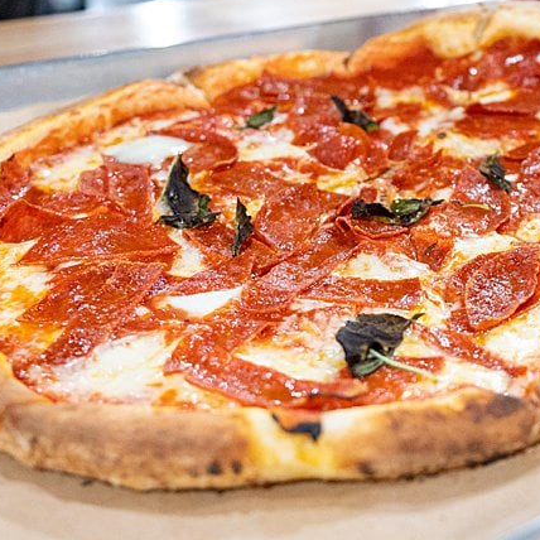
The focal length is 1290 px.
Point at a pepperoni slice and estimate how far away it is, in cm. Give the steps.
Position in the image: (259, 381)
Edge pixels: (168, 365), (361, 393)
Apparent size = sqrt((361 - 168)**2 + (393 - 365)**2) = 195 px
Real size ~ 6.3 cm
Distance from the camera = focal length * real size / apparent size = 1290 * 6.3 / 195 = 41.7 cm
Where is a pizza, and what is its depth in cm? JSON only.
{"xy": [341, 261], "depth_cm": 48.4}
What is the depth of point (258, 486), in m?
0.385
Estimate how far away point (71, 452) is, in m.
0.379
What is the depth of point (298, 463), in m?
0.380
